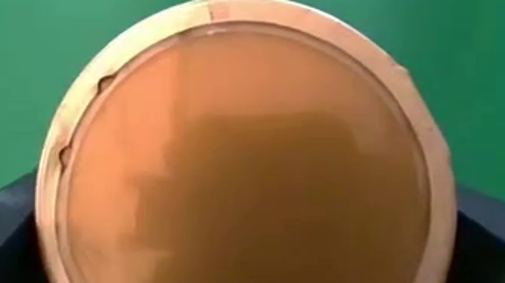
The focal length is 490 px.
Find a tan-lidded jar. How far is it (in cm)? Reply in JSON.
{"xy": [248, 206], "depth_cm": 7.9}
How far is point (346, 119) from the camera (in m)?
0.079
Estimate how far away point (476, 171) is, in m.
0.181
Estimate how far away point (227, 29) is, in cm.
8.1
